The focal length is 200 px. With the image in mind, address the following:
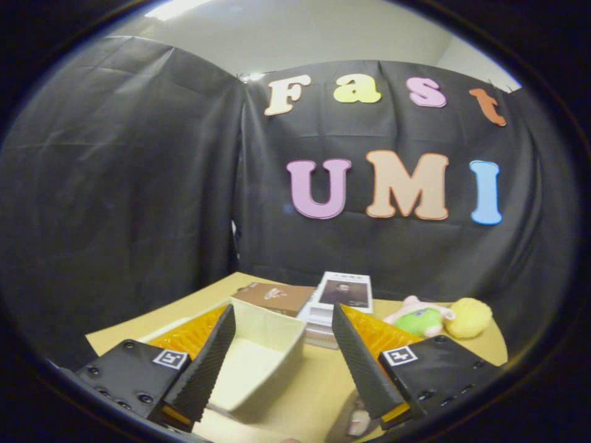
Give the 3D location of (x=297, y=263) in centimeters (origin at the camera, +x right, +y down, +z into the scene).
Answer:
(0.9, 24.1, 100.3)

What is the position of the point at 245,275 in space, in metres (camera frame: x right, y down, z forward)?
(-0.235, 0.293, 0.909)

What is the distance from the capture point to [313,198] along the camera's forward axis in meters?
0.955

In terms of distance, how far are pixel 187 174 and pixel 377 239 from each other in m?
0.895

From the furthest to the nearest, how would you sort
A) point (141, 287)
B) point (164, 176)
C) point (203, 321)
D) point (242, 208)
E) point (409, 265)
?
point (242, 208), point (409, 265), point (164, 176), point (141, 287), point (203, 321)

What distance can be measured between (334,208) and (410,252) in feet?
1.355

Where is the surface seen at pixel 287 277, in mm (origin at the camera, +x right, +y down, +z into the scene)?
(-39, 337, 1028)

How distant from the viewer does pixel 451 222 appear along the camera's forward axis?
0.670 meters

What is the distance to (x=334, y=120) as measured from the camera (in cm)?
87.4

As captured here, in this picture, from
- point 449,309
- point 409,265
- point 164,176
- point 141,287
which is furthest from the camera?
point 409,265

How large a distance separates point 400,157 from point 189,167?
36.59 inches

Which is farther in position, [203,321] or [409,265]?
[409,265]

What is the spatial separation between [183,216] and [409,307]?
0.916 m

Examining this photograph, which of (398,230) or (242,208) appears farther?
(242,208)

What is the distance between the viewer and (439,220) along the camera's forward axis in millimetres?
697

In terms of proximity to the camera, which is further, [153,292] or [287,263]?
[287,263]

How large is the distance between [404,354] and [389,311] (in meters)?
0.652

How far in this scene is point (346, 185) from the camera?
87.8cm

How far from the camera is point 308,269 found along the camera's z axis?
979mm

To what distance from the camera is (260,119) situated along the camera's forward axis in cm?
106.7

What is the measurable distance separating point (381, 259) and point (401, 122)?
2.393 feet

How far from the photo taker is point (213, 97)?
0.844m

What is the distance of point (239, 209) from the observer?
1079 millimetres
